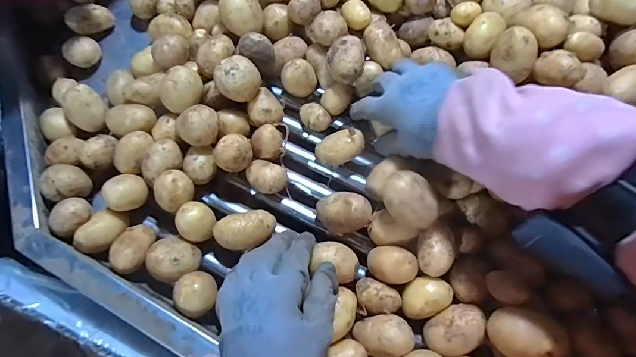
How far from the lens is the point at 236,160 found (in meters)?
0.377

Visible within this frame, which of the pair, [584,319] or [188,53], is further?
[188,53]

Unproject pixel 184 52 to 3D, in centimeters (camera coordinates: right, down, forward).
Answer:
(-15.8, -14.8, 42.1)

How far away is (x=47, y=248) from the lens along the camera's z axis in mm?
342

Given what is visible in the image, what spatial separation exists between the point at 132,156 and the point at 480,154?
0.340 metres

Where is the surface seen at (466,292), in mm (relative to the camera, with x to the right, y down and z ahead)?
(138, 106, 361)

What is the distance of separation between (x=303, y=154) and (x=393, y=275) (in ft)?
0.560

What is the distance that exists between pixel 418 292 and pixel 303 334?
0.423ft

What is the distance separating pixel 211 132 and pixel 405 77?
205mm

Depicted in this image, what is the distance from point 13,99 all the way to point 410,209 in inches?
17.69

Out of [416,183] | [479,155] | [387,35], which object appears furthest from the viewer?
[387,35]

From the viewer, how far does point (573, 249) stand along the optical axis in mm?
273

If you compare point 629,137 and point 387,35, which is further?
point 387,35

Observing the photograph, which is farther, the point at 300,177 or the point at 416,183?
the point at 300,177

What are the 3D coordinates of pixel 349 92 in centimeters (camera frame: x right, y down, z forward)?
(3.5, -9.9, 42.6)

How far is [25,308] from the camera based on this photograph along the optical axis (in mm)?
330

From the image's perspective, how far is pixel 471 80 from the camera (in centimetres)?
30.4

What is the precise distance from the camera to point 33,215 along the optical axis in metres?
0.355

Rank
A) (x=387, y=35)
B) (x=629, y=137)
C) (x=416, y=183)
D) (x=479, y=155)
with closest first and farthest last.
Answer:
1. (x=629, y=137)
2. (x=479, y=155)
3. (x=416, y=183)
4. (x=387, y=35)

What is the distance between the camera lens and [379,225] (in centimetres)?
37.5

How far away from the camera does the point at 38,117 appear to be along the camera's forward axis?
40.7 cm

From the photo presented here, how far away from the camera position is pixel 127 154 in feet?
1.275

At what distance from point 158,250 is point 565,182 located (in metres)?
0.348
